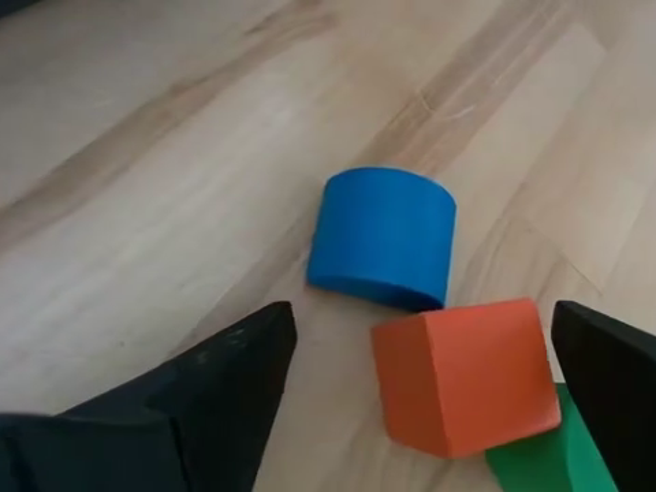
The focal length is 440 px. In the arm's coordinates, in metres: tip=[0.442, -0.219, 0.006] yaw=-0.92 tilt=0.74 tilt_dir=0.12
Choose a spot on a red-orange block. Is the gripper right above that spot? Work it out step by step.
Red-orange block: at (461, 356)
Spot straight below the gripper: (416, 327)
Gap right in the image: about 0.000 m
Gap up in the image: about -0.007 m
Image right, in the arm's axes = (cos(yaw), sin(yaw)) = (cos(-0.92), sin(-0.92)) = (0.606, -0.796)
Image up, in the arm's axes = (-sin(yaw), cos(yaw)) = (0.796, 0.606)
Move = gap right * image right + gap up * image up = 0.000 * (0.606, -0.796) + (-0.007) * (0.796, 0.606) = (-0.006, -0.004) m
New position = tip + move = (0.442, -0.219) + (-0.006, -0.004) = (0.436, -0.223) m
Length of the move = sqrt((-0.006)^2 + (-0.004)^2) = 0.007 m
Lined up (within 0.02 m)? 0.007 < 0.02, so yes
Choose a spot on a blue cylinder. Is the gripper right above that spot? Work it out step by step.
Blue cylinder: at (379, 261)
Spot straight below the gripper: (416, 327)
Gap right in the image: about -0.015 m
Gap up in the image: about 0.012 m
Image right, in the arm's axes = (cos(yaw), sin(yaw)) = (cos(-0.92), sin(-0.92)) = (0.606, -0.796)
Image up, in the arm's axes = (-sin(yaw), cos(yaw)) = (0.796, 0.606)
Move = gap right * image right + gap up * image up = -0.015 * (0.606, -0.796) + 0.012 * (0.796, 0.606) = (0.000, 0.019) m
New position = tip + move = (0.442, -0.219) + (0.000, 0.019) = (0.442, -0.200) m
Length of the move = sqrt(0.000^2 + 0.019^2) = 0.019 m
Lined up (within 0.02 m)? 0.019 < 0.02, so yes
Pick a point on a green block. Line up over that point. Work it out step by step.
Green block: at (552, 462)
Spot straight below the gripper: (416, 327)
Gap right in the image: about 0.026 m
Gap up in the image: about -0.030 m
Image right, in the arm's axes = (cos(yaw), sin(yaw)) = (cos(-0.92), sin(-0.92)) = (0.606, -0.796)
Image up, in the arm's axes = (-sin(yaw), cos(yaw)) = (0.796, 0.606)
Move = gap right * image right + gap up * image up = 0.026 * (0.606, -0.796) + (-0.030) * (0.796, 0.606) = (-0.008, -0.039) m
New position = tip + move = (0.442, -0.219) + (-0.008, -0.039) = (0.434, -0.258) m
Length of the move = sqrt((-0.008)^2 + (-0.039)^2) = 0.040 m
Lined up before the move (within 0.02 m)? 0.040 >= 0.02, so no
